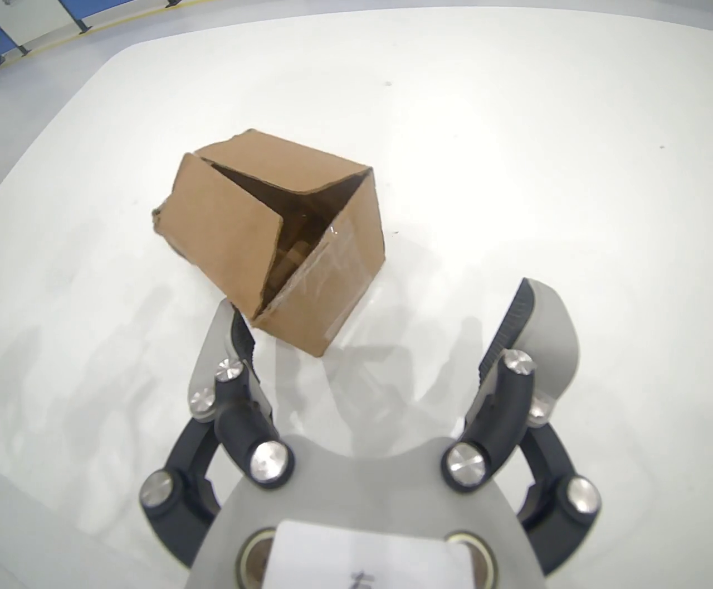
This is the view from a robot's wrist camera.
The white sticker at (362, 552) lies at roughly 5 cm from the camera.
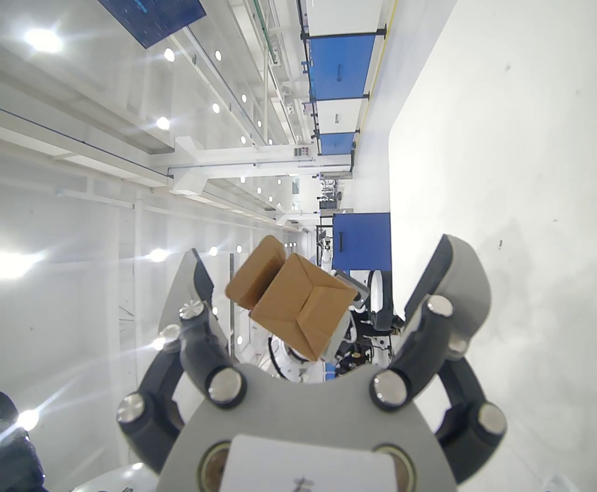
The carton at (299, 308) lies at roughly 23 cm from the camera.
